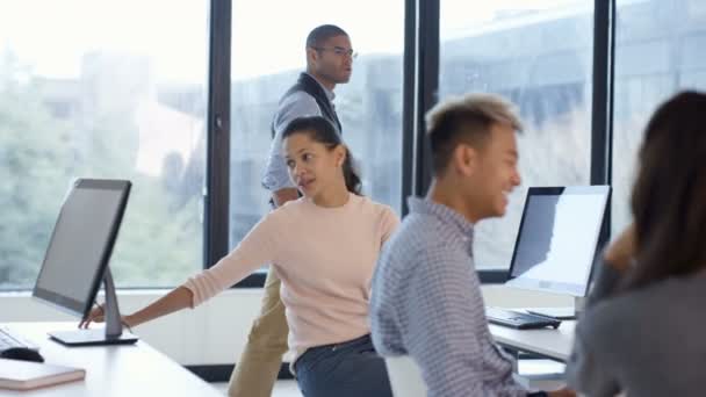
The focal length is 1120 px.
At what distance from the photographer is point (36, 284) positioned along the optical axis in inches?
116

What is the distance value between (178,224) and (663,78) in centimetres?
279

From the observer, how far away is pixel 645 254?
142 cm

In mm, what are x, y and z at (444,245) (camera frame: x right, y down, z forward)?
(165, 85, 2029)

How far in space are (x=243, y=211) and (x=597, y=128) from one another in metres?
2.05

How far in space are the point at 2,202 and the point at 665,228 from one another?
4.27 metres

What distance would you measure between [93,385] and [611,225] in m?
4.55

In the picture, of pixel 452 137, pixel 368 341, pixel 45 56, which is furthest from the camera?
pixel 45 56

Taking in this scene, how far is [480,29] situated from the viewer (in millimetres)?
5984

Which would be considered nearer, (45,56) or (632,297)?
(632,297)

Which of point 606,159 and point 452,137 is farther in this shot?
point 606,159

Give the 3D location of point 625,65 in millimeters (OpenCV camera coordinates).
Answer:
(1507, -736, 6211)

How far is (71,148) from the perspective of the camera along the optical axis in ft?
17.3

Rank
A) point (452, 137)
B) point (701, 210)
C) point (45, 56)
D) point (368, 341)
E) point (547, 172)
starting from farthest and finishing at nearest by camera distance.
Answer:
point (547, 172) > point (45, 56) > point (368, 341) > point (452, 137) > point (701, 210)

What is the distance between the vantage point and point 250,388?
369cm

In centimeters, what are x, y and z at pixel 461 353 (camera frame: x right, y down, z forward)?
(19, 27, 196)

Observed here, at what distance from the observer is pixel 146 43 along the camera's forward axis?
5379 mm

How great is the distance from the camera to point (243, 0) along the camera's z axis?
547 cm

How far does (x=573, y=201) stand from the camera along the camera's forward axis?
3.38 meters

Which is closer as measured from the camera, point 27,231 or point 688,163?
point 688,163

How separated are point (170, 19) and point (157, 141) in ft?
1.93

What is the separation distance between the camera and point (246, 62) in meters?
5.50

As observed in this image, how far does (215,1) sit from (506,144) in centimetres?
354
